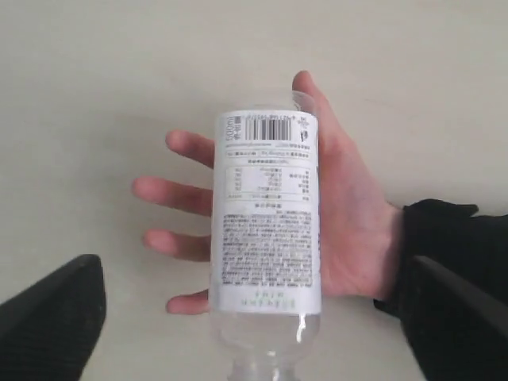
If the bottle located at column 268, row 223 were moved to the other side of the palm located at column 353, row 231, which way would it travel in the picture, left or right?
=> right
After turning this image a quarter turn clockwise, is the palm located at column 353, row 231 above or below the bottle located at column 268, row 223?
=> below
